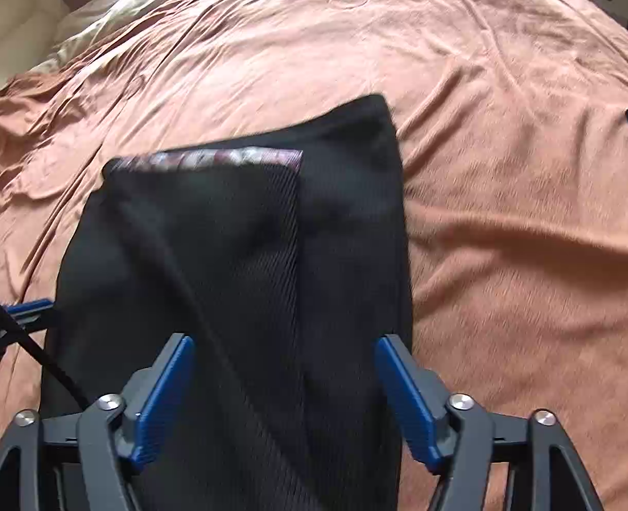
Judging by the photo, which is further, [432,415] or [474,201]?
[474,201]

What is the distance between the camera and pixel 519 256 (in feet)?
0.610

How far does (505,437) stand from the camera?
0.068 m

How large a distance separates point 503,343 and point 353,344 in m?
0.092

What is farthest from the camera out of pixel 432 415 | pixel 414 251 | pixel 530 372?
pixel 414 251

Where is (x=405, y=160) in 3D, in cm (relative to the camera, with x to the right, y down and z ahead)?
(7.2, -7.4, 24.1)

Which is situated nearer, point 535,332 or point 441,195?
point 535,332

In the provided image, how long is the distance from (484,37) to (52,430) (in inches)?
19.08

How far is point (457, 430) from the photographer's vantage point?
0.235 ft

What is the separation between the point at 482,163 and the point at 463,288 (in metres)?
0.109

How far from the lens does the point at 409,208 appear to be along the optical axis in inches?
8.79

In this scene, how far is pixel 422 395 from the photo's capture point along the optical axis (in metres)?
0.084

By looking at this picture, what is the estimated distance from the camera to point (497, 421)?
0.075 m

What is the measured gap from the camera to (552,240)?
0.182 metres

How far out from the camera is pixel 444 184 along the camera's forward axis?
0.746 feet

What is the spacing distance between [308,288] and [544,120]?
0.266 meters

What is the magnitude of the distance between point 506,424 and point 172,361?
0.108m

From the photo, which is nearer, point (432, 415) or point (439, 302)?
point (432, 415)

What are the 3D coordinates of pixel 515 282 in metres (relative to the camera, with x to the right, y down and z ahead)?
(0.129, 0.017, 0.180)

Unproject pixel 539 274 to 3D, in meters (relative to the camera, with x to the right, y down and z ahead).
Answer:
(0.148, 0.012, 0.177)

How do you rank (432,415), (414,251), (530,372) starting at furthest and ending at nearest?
(414,251)
(530,372)
(432,415)

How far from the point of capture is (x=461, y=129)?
0.250 m

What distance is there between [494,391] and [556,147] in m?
0.208
